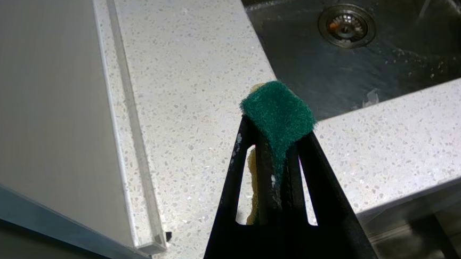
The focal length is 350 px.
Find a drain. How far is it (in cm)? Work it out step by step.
Location: (345, 21)
Edges: (318, 26), (374, 26)
Size in pixels = 374 - 318 = 56 px
Actual size ≈ 11.8 cm
Distance = focal length · actual size / size in pixels = 350 · 11.8 / 56 = 73.8 cm
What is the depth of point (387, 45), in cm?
69.2
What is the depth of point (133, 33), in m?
0.42
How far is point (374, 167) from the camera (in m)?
0.33
